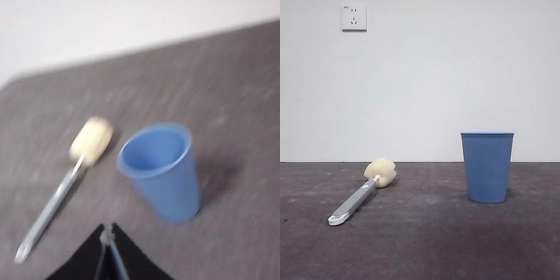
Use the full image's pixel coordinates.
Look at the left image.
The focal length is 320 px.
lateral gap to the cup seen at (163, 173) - right: 2.2 inches
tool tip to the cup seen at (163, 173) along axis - 7.3 inches
